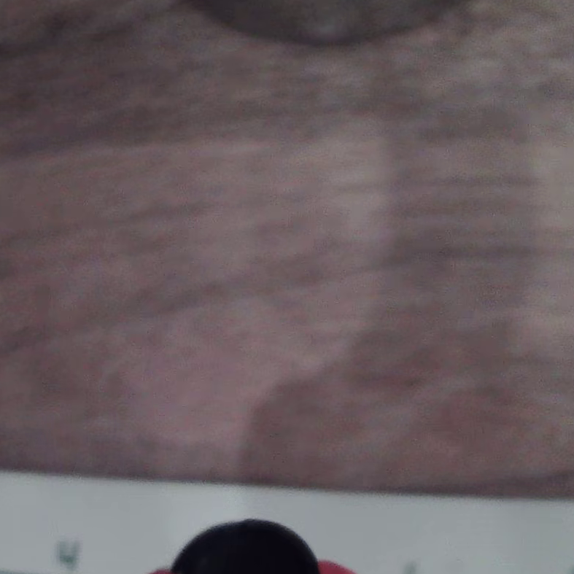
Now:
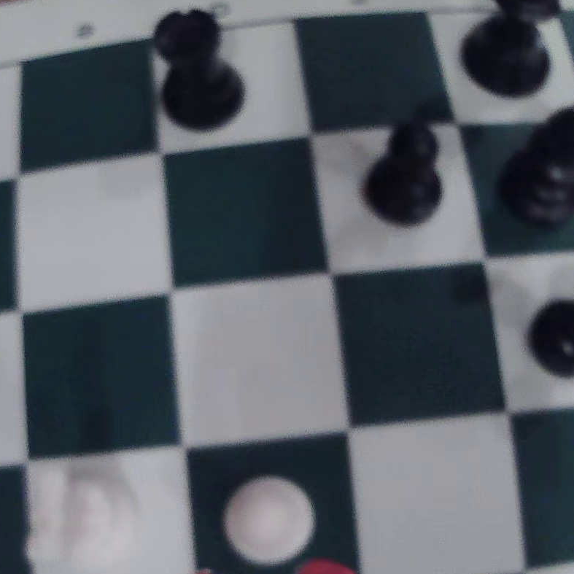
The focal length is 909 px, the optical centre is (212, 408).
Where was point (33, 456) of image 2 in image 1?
out of view
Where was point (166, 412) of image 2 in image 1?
out of view
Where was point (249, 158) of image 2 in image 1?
out of view
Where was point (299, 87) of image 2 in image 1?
out of view
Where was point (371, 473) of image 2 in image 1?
out of view
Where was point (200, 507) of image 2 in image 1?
out of view
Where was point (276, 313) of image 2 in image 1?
out of view
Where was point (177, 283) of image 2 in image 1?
out of view
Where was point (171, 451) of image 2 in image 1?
out of view
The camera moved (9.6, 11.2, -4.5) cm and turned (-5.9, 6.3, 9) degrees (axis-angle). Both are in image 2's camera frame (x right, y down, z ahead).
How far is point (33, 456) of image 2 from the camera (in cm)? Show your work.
Same point in image 1: out of view, so can't triangulate
Estimated depth ≈ 20.7 cm
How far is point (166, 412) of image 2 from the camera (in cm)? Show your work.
Same point in image 1: out of view, so can't triangulate
Estimated depth ≈ 20.5 cm
